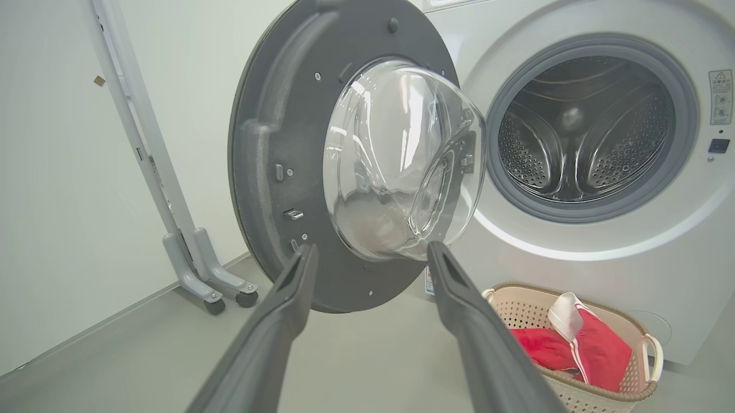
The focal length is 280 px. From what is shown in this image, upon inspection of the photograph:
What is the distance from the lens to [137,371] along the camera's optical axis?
51.7cm

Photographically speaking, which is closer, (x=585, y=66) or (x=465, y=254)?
(x=585, y=66)

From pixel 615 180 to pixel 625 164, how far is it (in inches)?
1.41

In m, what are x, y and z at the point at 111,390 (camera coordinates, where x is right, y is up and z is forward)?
(-0.458, -0.306, 0.475)

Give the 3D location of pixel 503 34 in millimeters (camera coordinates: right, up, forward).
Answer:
(253, 345, 507)

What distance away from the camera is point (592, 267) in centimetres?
55.7

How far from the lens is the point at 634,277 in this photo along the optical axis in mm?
518

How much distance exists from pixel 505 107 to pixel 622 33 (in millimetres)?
204

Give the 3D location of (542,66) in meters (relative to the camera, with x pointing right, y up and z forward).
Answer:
(0.325, 0.285, 0.506)

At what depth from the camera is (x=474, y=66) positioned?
0.550 m

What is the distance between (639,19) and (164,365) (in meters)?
1.034

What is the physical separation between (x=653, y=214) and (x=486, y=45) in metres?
0.438

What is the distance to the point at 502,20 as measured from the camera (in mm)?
499

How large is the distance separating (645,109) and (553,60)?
0.173m

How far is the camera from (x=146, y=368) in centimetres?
52.5

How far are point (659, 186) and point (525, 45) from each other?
0.347m

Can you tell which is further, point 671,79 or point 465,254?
point 465,254

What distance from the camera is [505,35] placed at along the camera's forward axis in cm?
50.7

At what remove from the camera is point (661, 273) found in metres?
0.491

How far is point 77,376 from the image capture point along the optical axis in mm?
482

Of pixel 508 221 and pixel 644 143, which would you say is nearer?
pixel 644 143
